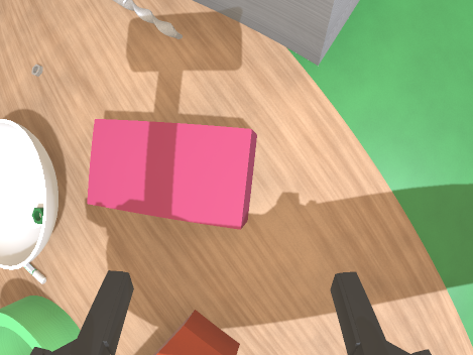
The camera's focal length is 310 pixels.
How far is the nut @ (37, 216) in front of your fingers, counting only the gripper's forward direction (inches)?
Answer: 3.8 inches forward.
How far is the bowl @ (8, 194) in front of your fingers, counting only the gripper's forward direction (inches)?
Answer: 4.5 inches forward.
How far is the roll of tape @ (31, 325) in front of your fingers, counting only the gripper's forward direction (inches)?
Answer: 1.1 inches forward.
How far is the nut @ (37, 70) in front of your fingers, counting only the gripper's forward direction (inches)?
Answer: 6.3 inches forward.
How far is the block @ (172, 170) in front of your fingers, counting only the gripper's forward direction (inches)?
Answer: 3.0 inches forward.
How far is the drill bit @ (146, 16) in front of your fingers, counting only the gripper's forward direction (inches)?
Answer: 6.1 inches forward.
